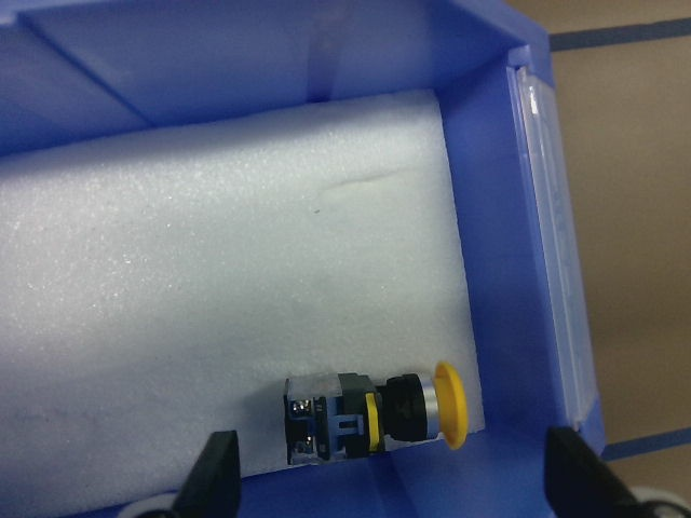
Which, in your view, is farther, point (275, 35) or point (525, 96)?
point (525, 96)

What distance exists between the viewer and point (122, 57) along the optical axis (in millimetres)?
156

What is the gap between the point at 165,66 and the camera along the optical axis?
0.168m

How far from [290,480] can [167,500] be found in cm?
5.6

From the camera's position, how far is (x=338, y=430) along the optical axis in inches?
8.16

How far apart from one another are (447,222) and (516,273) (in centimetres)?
4.3

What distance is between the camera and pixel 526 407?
231 mm

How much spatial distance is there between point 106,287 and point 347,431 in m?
0.126

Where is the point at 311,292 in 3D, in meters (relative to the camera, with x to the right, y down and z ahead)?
(-0.018, 0.015, 0.240)

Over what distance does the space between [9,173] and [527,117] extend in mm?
227

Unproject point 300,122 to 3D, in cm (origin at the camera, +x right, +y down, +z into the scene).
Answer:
(-2.3, -6.5, 23.6)

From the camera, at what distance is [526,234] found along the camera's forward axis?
0.706 feet

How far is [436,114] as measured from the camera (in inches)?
9.62

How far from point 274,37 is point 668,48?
0.807ft

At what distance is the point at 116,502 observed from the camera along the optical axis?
23.3cm

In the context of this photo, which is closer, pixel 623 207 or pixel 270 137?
pixel 270 137

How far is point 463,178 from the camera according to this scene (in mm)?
241

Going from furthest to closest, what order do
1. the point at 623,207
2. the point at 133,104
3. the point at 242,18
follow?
the point at 623,207 > the point at 133,104 > the point at 242,18

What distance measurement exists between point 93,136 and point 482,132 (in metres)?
0.174

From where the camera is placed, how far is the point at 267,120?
23.5 cm

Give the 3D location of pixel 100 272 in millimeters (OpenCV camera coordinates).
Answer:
(-112, 5, 227)

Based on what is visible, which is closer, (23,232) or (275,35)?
(275,35)

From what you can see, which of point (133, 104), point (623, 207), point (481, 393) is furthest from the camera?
point (623, 207)
